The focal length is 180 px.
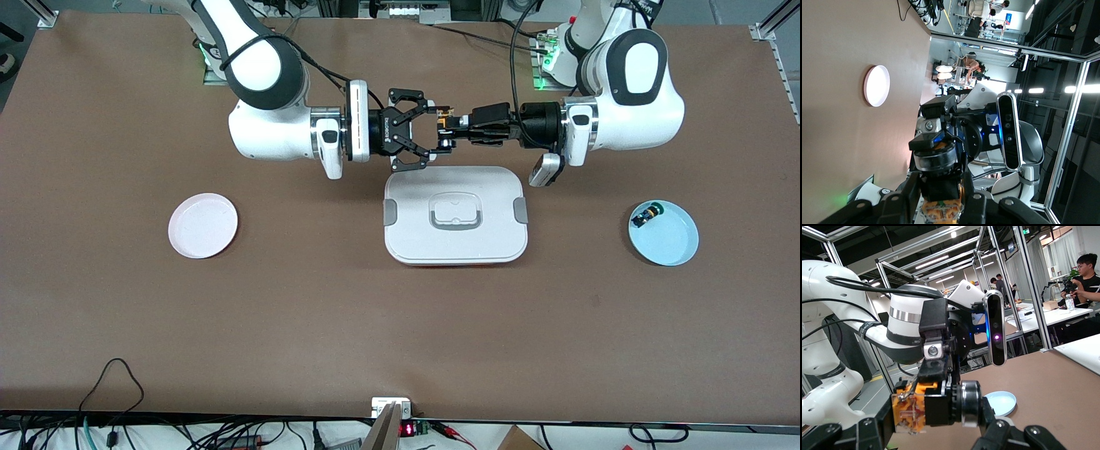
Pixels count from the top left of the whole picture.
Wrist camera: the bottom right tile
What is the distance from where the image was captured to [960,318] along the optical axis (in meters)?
0.271

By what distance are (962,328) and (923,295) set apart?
0.081m

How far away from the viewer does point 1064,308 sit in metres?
2.382

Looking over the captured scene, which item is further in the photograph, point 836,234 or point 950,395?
point 836,234

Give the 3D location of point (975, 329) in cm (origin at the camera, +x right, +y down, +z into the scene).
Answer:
(3.6, -1.4, 27.2)

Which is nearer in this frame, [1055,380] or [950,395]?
[950,395]

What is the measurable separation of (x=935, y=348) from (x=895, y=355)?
0.212 m

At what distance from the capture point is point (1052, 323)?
1966 millimetres

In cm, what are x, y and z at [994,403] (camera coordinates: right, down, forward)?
(20.0, 30.5, 84.7)

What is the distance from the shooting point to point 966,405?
0.129 m

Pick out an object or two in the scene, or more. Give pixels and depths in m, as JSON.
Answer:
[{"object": "switch", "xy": [942, 405], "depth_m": 0.127}, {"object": "orange-tan end block", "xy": [909, 413], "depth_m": 0.129}]

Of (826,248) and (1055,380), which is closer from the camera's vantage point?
(1055,380)

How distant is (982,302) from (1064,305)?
2602mm

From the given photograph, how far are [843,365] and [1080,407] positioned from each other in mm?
902

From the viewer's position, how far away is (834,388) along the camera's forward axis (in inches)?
24.19

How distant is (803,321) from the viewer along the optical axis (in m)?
0.508

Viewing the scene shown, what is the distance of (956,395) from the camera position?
133mm

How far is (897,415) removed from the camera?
0.130 metres
